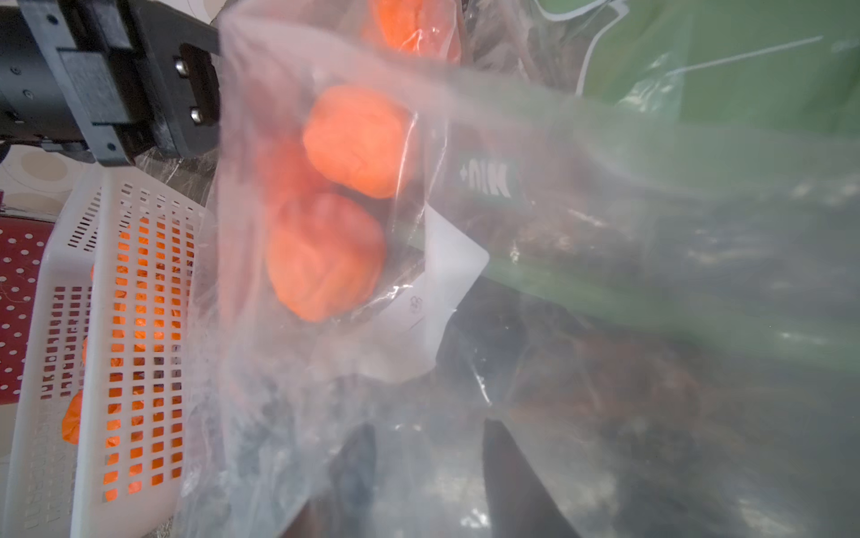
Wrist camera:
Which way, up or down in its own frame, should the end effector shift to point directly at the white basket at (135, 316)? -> down
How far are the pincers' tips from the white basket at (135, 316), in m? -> 0.289 m
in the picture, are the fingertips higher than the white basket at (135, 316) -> no
